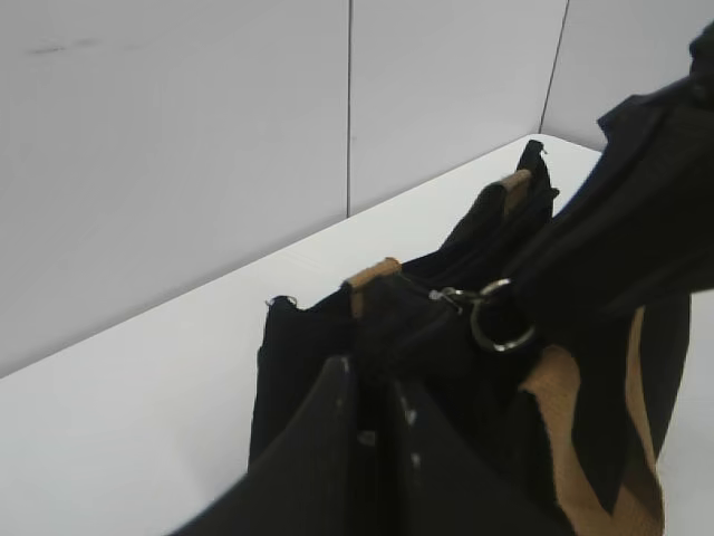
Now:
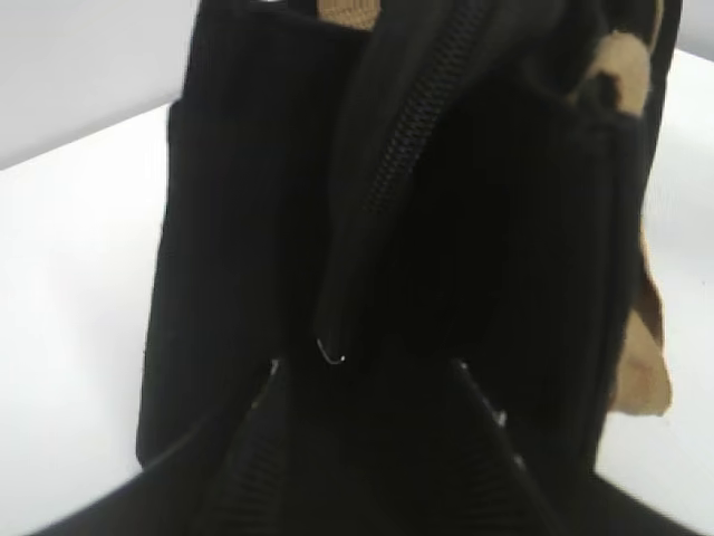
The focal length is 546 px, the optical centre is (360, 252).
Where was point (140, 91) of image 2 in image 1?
[269, 234]
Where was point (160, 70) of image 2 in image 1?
[285, 218]
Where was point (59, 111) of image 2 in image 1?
[212, 252]
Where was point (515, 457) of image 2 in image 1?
on the gripper
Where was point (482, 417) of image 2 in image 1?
on the gripper
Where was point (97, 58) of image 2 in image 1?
[243, 213]
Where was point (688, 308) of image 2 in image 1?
out of view
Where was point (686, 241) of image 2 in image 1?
out of view
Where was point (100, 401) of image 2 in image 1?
hidden
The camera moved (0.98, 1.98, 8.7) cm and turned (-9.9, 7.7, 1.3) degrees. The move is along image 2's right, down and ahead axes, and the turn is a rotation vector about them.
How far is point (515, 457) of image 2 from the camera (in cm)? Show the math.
Match in image 1: it moves with the camera, so can't triangulate
Estimated depth ≈ 8.0 cm
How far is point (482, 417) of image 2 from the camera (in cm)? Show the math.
Match in image 1: it moves with the camera, so can't triangulate
Estimated depth ≈ 9.2 cm
